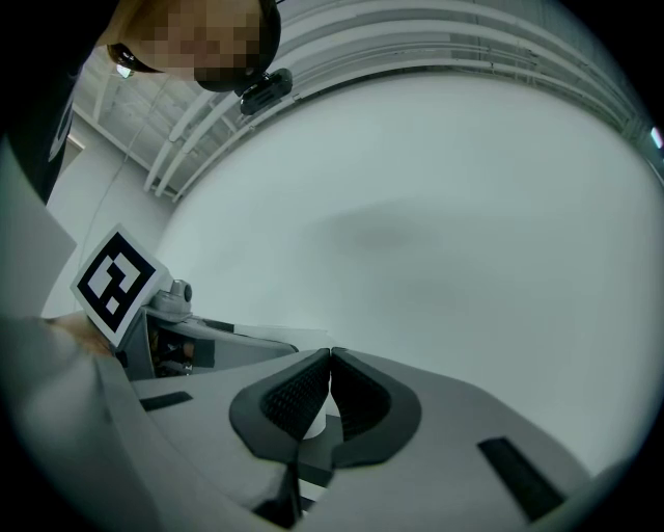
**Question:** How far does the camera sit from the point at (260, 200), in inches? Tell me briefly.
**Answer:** Looking through the camera, the point at (260, 200) is about 15 in away.

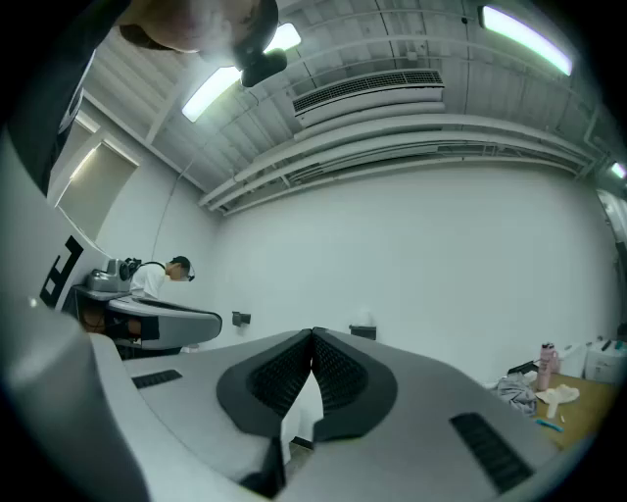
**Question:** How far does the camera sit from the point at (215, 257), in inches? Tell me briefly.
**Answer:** Looking through the camera, the point at (215, 257) is about 77 in away.

